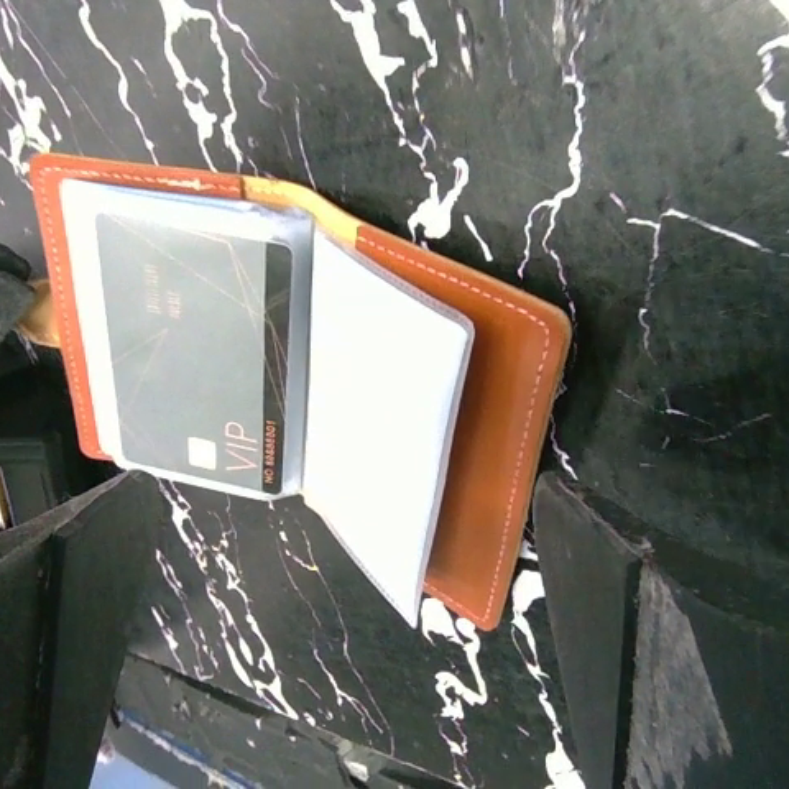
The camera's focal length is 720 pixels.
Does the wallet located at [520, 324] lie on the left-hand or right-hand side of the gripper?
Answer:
That's right.
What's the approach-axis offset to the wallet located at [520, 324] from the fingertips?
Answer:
2.4 cm in the pointing direction.
